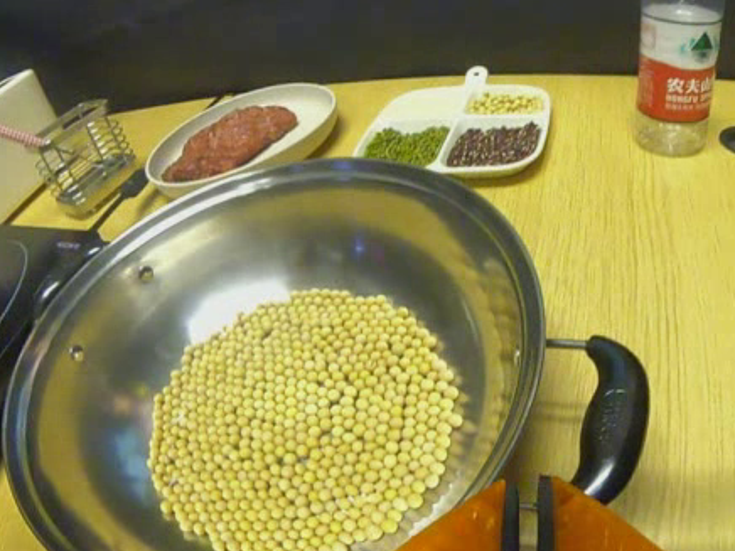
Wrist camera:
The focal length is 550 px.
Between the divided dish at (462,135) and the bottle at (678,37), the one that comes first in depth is the bottle.
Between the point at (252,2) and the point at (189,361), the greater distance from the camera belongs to the point at (252,2).
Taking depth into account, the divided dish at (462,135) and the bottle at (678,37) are 8.0 in apart.
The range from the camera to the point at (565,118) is 17.9 in.
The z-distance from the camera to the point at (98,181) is 21.2 in.
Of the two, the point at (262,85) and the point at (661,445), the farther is the point at (262,85).
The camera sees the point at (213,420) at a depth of 10.6 in.
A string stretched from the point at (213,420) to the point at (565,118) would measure 15.9 in.
